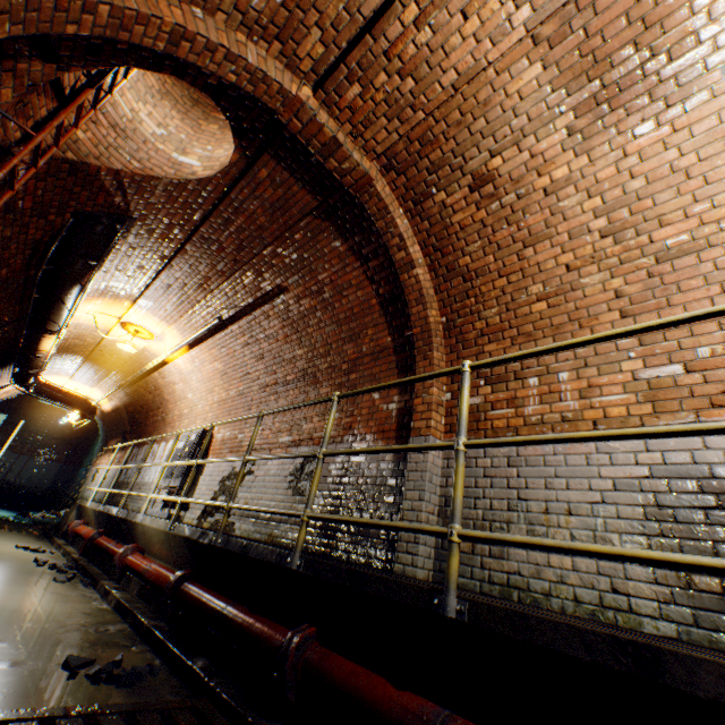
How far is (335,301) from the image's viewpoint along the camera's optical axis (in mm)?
5449

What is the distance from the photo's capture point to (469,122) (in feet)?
11.2

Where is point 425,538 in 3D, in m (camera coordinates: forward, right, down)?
(3.31, 0.57, 1.61)

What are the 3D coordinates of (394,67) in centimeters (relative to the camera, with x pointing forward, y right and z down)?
(312, 28, -254)

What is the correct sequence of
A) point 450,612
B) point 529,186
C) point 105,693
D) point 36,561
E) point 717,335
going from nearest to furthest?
point 450,612, point 105,693, point 717,335, point 529,186, point 36,561

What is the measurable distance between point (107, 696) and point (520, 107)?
17.4 ft

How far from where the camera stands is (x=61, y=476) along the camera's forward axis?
763 inches

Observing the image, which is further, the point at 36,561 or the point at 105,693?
the point at 36,561

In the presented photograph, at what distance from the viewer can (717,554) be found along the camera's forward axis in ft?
6.98

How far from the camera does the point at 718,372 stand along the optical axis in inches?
98.0

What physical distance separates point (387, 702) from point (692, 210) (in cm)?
382

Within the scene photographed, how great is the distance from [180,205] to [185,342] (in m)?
3.51

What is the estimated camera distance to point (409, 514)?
11.4ft

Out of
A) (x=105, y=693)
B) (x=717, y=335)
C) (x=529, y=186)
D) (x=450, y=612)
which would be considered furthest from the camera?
(x=529, y=186)

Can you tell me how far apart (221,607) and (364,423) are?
99.3 inches

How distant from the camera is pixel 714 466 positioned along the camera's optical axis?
7.57 ft

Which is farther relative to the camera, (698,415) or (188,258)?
(188,258)

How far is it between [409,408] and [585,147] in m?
3.02

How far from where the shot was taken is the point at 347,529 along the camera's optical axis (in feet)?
13.8

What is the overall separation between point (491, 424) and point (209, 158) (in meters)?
4.80

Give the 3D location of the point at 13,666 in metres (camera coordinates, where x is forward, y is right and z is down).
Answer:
(2.35, -2.27, 1.97)

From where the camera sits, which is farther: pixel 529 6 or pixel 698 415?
pixel 529 6

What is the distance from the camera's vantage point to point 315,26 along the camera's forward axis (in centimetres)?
301
